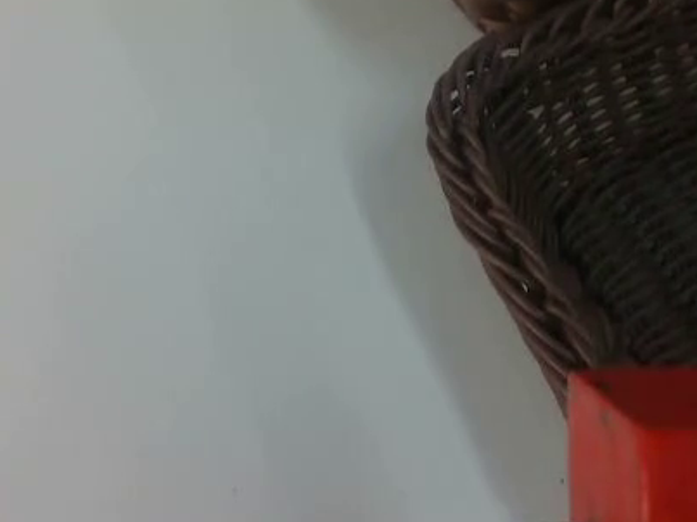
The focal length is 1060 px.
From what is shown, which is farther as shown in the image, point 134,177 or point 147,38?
point 147,38

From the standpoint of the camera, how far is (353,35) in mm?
412

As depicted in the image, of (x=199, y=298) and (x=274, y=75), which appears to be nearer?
(x=199, y=298)

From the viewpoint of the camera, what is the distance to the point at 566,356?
11.01 inches

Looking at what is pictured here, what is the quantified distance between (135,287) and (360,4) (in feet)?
0.466

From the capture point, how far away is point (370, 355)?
353 millimetres

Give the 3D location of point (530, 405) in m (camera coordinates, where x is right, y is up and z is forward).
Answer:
(0.059, -0.047, 0.340)

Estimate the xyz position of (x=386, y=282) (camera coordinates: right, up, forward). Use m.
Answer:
(0.013, -0.007, 0.364)

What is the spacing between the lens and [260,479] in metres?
0.337

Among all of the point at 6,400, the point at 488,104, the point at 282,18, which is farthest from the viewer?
the point at 282,18

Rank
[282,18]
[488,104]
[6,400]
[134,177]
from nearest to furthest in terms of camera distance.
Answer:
1. [488,104]
2. [6,400]
3. [134,177]
4. [282,18]

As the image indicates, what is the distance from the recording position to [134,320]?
366 mm

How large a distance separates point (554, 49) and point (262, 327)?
0.132 metres

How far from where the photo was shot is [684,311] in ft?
1.094

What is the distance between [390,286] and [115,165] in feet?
0.368

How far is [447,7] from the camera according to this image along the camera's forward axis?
0.414m

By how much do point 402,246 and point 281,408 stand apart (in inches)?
2.81

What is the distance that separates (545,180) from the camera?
348mm

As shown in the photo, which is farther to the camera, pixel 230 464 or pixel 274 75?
pixel 274 75

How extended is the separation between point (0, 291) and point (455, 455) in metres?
0.167

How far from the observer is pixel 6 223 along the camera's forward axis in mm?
387

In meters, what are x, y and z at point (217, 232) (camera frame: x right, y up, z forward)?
(-0.046, 0.010, 0.378)

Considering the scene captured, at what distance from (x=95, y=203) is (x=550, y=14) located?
0.172 metres
